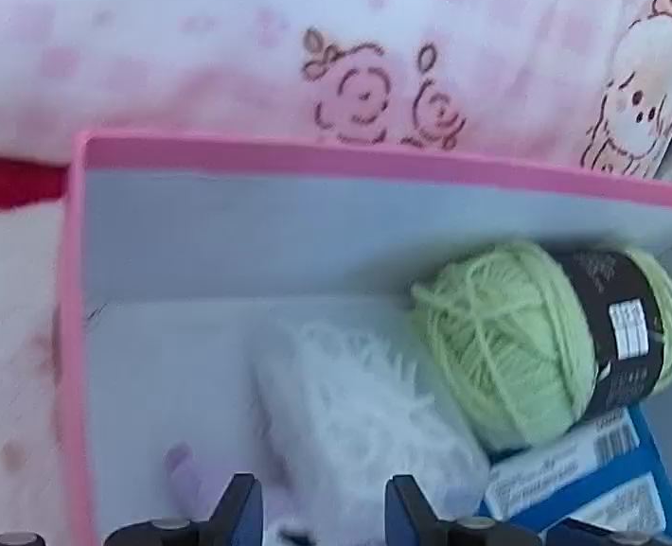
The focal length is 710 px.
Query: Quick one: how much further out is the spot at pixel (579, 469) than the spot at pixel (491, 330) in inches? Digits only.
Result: 1.6
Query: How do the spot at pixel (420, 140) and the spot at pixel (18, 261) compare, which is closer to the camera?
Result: spot at pixel (18, 261)
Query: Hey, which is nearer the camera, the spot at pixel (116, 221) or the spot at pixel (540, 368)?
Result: spot at pixel (116, 221)
